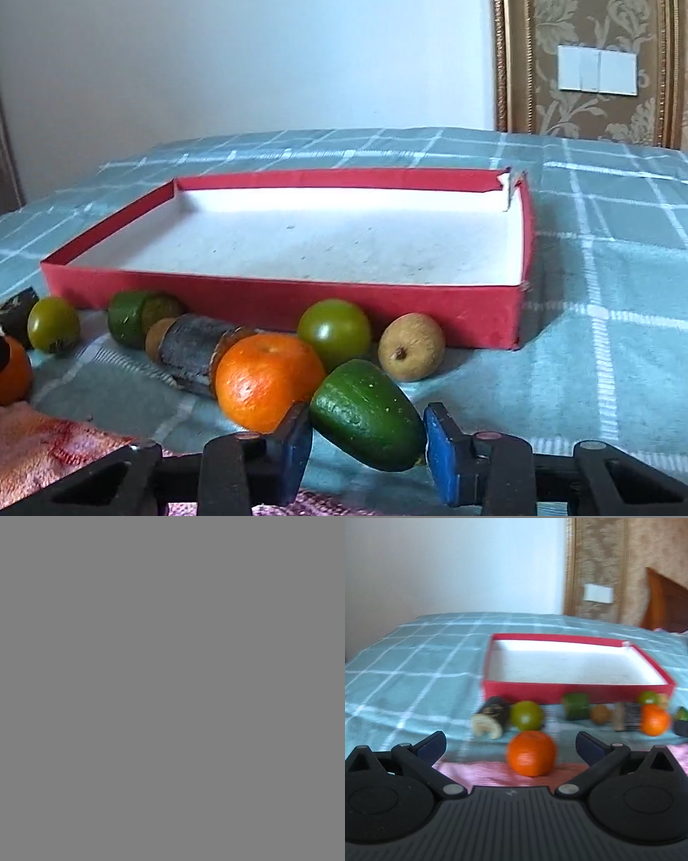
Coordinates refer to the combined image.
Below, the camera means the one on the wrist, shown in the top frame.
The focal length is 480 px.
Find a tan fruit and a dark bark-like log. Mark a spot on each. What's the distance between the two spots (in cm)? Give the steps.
Tan fruit: at (412, 346), depth ~ 20.1 cm
Dark bark-like log: at (196, 356), depth ~ 19.3 cm
Offset across the image ~ 9.1 cm
Depth offset = 20.1 - 19.3 = 0.8 cm
Distance = sqrt(offset across the image**2 + depth offset**2) = sqrt(9.1**2 + 0.8**2) = 9.1 cm
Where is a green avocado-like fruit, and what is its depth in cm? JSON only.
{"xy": [368, 422], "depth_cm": 12.5}
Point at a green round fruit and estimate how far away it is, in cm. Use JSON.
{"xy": [335, 325], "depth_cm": 20.1}
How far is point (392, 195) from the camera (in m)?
0.39
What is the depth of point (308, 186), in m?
0.40
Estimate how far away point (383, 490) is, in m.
0.16
